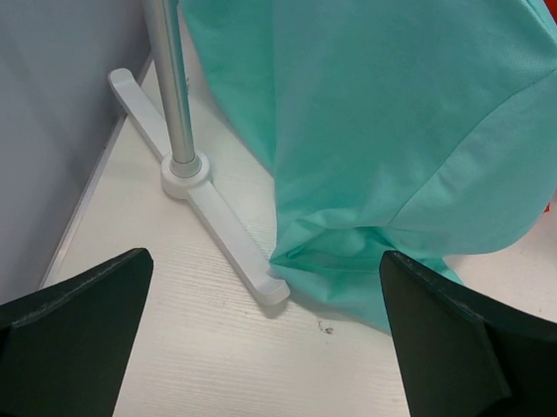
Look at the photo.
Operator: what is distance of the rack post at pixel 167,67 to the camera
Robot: The camera is 327 millimetres from the rack post at pixel 167,67.
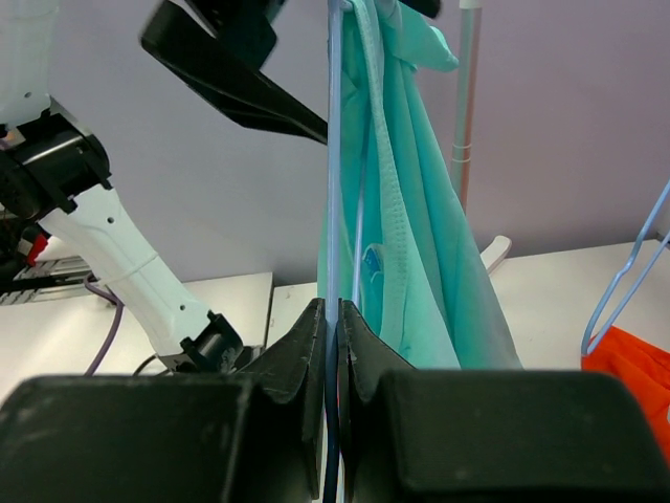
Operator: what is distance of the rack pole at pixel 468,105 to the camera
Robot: The camera is 477 millimetres from the rack pole at pixel 468,105.
